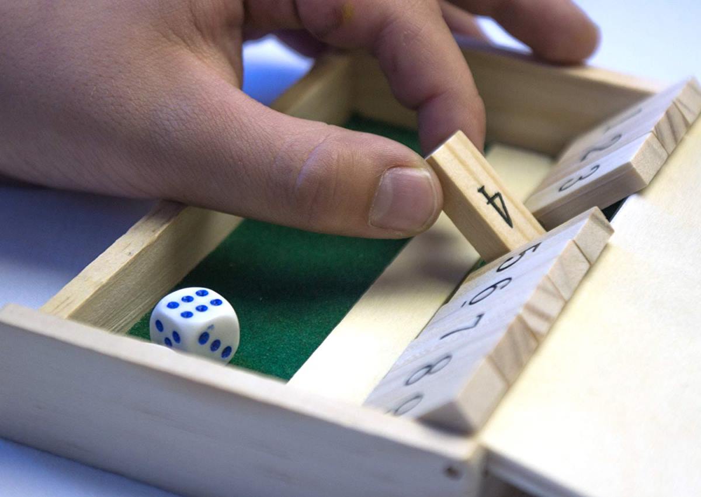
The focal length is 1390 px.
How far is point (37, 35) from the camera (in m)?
0.276
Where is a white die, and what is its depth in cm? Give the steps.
Location: (196, 324)
Edges: (153, 311), (238, 335)
Apparent size = sqrt((238 - 153)^2 + (335 - 311)^2) = 88 px
Physical size ≈ 1.6 cm
Distance from the camera = focal length * physical size / apparent size = 1390 * 1.6 / 88 = 25.3 cm
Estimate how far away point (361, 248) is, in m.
0.294
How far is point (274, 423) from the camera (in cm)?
22.6
